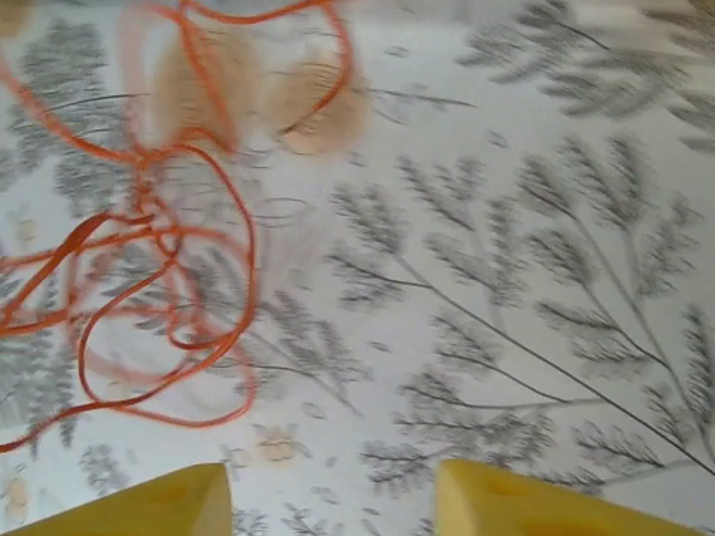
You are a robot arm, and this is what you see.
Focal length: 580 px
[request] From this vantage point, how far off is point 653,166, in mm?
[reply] 130 mm
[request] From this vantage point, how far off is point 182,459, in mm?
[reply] 181 mm
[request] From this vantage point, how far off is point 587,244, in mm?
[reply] 135 mm
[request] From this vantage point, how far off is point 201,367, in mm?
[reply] 178 mm
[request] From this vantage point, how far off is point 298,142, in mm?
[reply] 165 mm
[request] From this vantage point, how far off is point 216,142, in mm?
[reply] 177 mm
